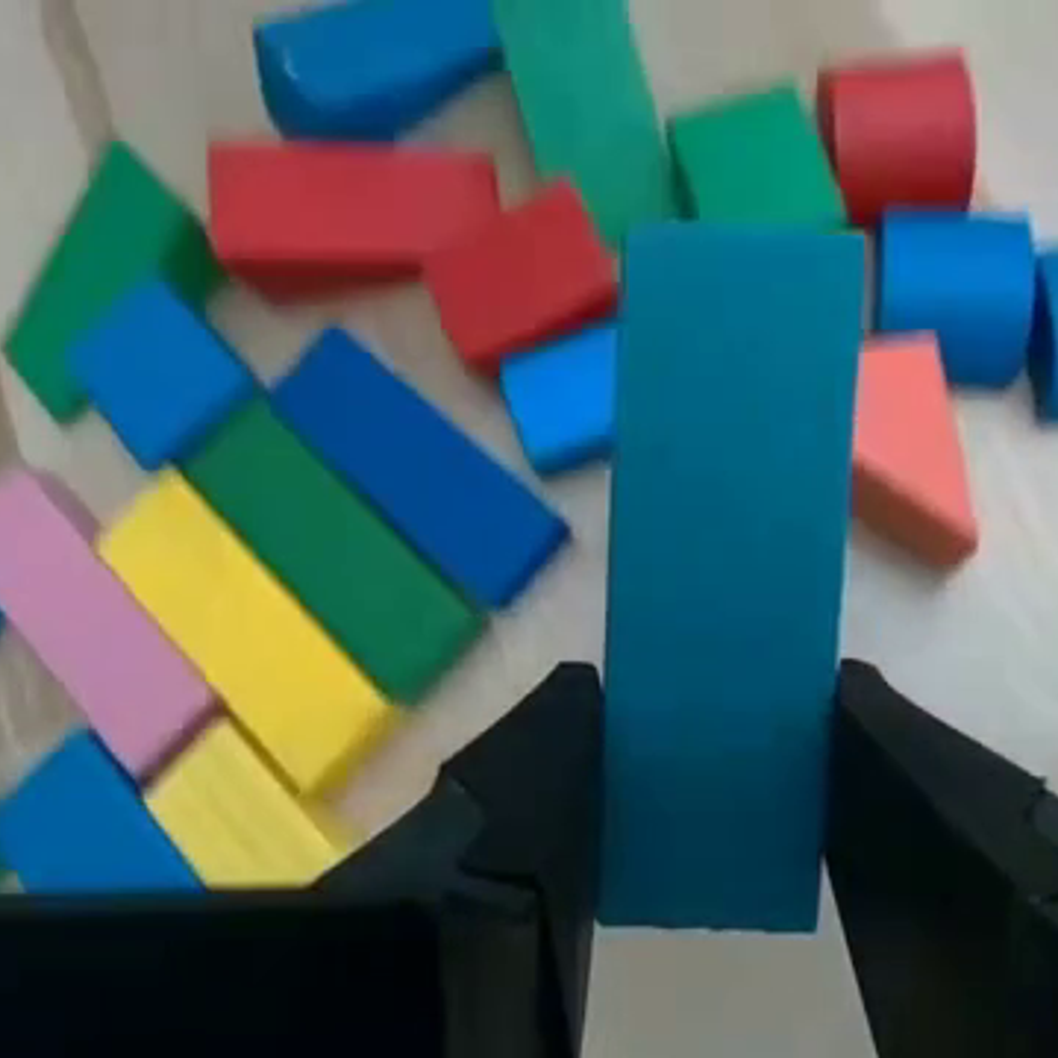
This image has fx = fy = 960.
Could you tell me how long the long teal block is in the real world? 0.073 m.
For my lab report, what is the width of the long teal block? 0.024 m.
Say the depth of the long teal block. 0.096 m.
